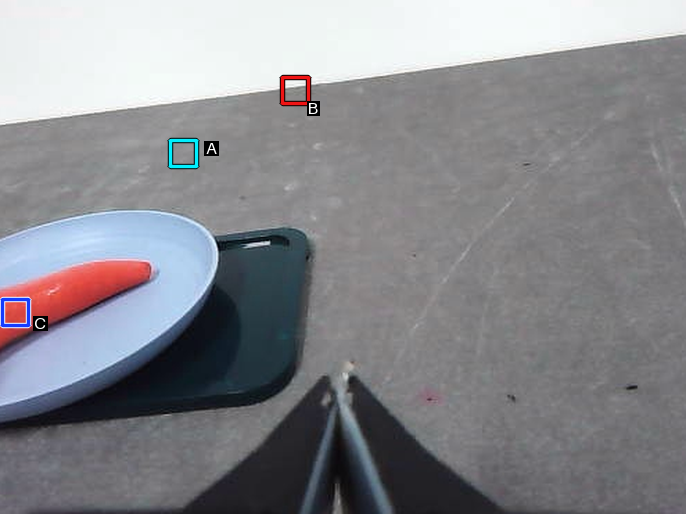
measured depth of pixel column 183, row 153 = 61.1 centimeters
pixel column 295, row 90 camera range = 73.1 centimeters
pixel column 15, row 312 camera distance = 34.1 centimeters
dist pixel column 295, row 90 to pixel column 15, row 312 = 46.6 centimeters
